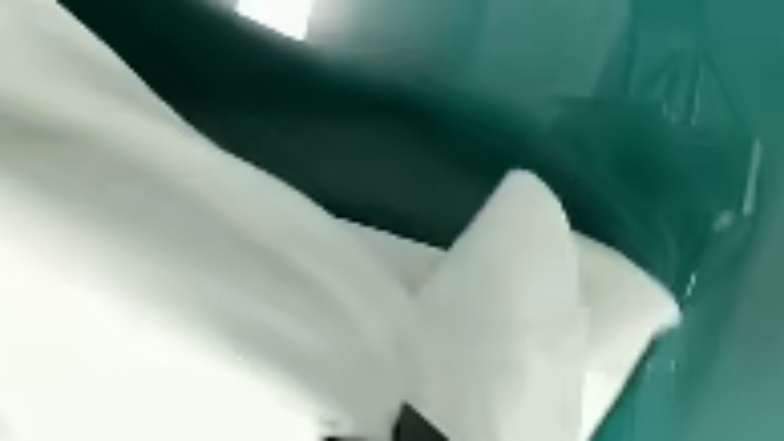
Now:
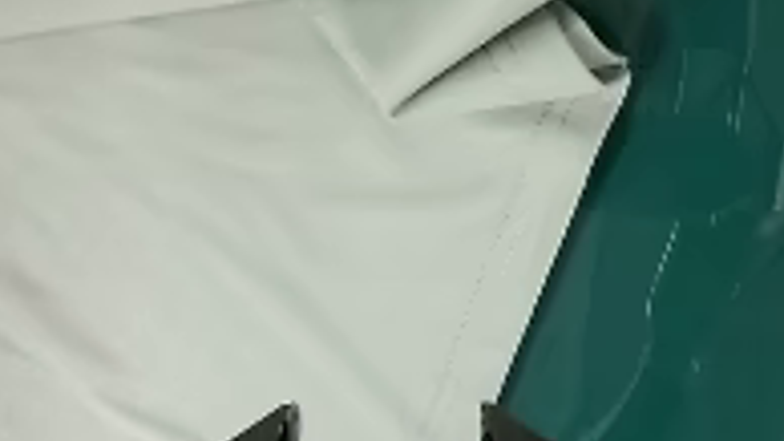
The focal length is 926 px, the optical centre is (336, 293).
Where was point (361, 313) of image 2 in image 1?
out of view
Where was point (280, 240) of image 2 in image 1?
out of view
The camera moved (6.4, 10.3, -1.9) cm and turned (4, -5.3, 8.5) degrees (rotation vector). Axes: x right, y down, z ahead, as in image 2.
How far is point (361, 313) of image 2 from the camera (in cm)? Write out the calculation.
In image 1: out of view, so can't triangulate
Estimated depth ≈ 34.6 cm
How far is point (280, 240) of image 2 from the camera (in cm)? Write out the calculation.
In image 1: out of view, so can't triangulate
Estimated depth ≈ 34.8 cm
